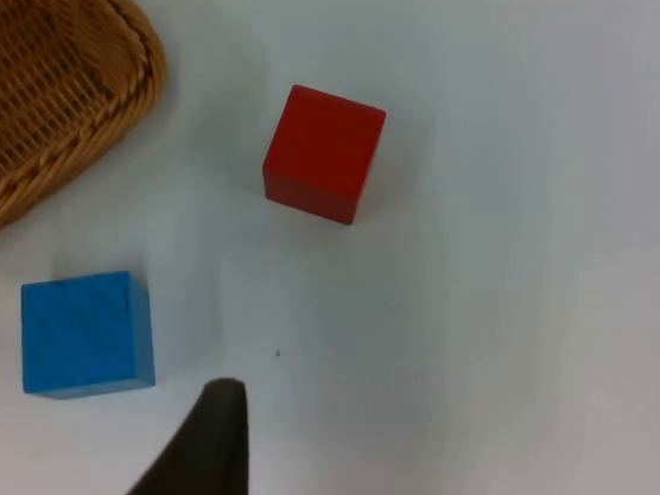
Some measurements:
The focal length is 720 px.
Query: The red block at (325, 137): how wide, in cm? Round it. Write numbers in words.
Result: Five centimetres.
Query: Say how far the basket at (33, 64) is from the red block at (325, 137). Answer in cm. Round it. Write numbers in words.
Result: Eighteen centimetres.
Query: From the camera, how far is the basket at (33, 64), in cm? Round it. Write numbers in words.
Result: Forty-one centimetres.
